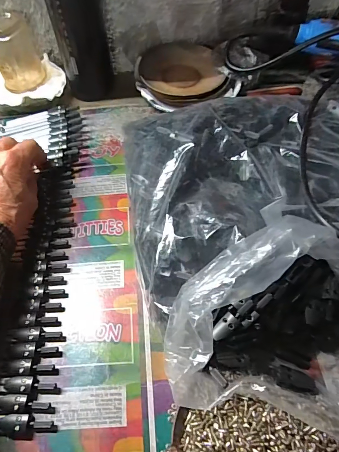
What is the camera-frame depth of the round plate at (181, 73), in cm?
44.7
